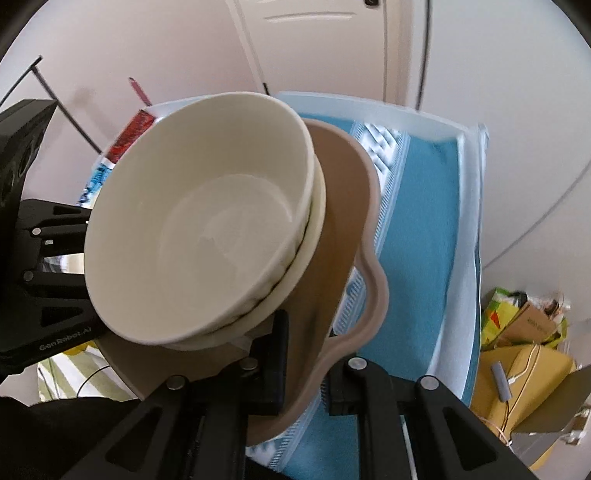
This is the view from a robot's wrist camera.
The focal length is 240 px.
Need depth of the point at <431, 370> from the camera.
0.127m

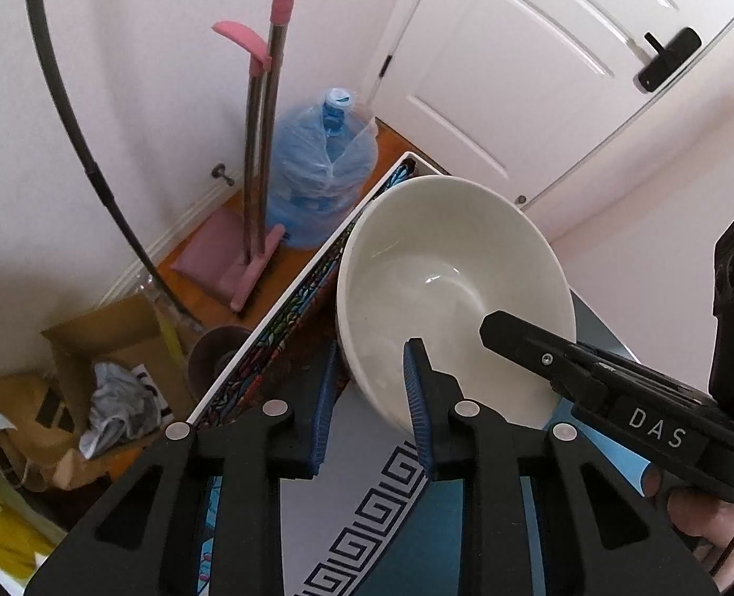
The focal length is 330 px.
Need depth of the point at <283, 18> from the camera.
0.176m

